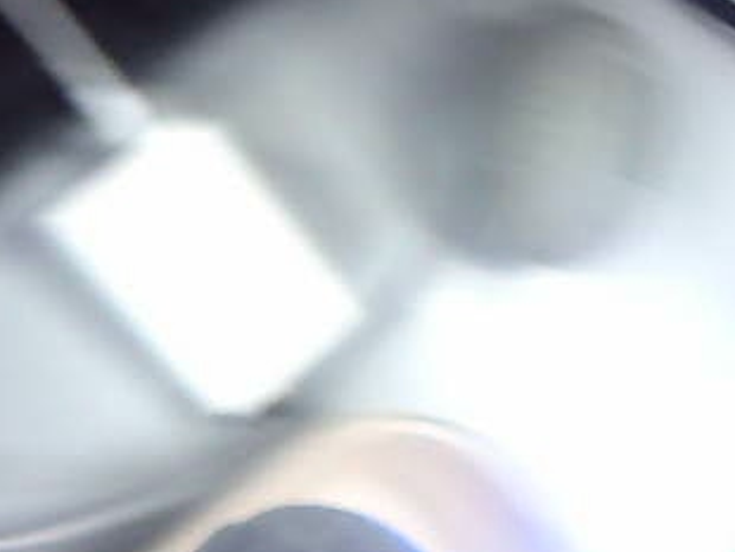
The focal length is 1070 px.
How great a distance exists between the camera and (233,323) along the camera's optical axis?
275mm

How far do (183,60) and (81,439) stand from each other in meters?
0.111

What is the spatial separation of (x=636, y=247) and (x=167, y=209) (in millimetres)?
153

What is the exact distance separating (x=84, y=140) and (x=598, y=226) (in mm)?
144

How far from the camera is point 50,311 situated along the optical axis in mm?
299

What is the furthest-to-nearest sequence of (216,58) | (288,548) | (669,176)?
(669,176) > (216,58) > (288,548)

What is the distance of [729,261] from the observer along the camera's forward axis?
0.346 meters

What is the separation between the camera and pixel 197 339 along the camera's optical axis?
0.273m

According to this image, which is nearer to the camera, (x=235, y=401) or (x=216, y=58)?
(x=235, y=401)

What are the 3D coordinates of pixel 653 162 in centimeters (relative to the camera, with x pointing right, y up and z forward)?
(9.2, 3.7, 34.2)

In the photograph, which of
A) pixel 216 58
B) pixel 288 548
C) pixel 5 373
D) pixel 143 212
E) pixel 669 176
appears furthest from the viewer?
pixel 669 176

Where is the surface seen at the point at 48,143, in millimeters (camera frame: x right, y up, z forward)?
(-84, 35, 291)

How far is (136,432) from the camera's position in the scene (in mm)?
301

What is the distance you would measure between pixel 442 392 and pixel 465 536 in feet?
0.141

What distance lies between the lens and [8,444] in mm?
293

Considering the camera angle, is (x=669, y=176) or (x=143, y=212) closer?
(x=143, y=212)

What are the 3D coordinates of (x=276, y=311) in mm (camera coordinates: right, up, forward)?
(-24, -9, 279)

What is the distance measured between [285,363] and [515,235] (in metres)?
0.073

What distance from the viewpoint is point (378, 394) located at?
12.46 inches

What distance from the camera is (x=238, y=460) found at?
1.000 feet

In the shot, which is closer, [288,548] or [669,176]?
[288,548]

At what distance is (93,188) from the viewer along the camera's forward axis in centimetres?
26.2
